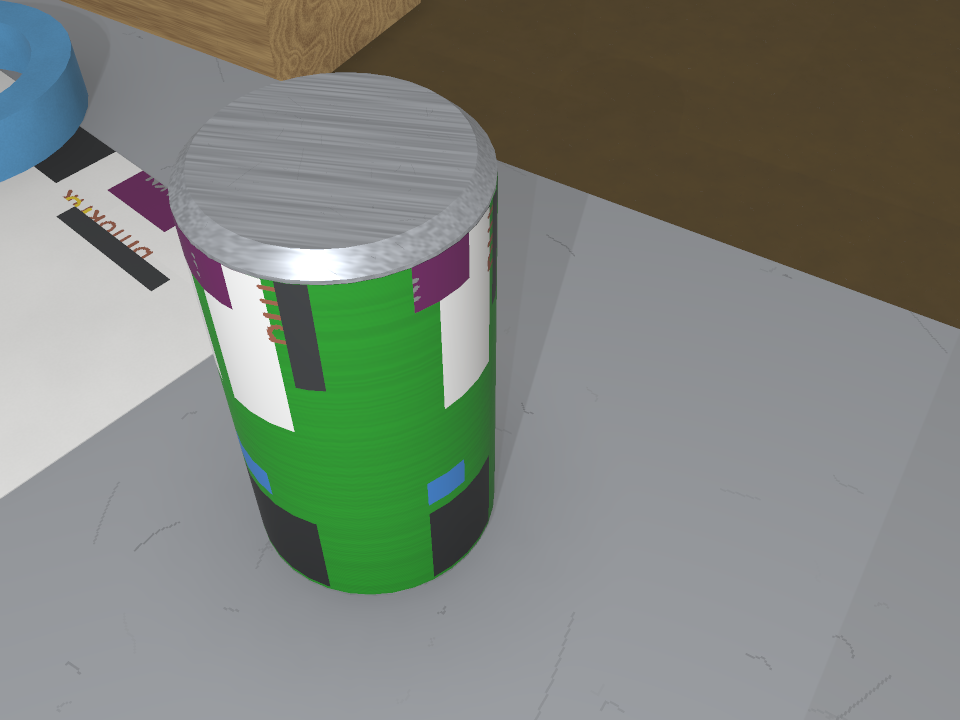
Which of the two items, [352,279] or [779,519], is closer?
[352,279]

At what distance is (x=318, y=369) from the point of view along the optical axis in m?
0.200

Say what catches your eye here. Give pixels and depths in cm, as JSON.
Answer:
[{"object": "can", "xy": [351, 318], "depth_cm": 19.0}]

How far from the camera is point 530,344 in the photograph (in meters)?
0.333

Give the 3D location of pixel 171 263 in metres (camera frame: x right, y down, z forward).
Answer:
(-0.110, -0.034, 0.360)

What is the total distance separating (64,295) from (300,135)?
180 mm

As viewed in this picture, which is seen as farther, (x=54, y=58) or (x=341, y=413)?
(x=54, y=58)

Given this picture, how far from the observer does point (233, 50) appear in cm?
162.9

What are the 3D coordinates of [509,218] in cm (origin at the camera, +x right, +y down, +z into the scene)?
(1.1, -5.3, 37.6)

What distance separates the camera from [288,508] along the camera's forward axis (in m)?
0.245

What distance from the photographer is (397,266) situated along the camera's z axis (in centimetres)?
18.5

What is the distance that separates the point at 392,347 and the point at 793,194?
143.2 centimetres

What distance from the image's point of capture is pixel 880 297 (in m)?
1.373

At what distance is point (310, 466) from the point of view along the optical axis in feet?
0.742

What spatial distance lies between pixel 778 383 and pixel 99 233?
0.805 feet

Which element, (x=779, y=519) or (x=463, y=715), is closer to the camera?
(x=463, y=715)

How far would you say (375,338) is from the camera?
7.69 inches

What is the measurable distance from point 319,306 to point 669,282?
0.630ft
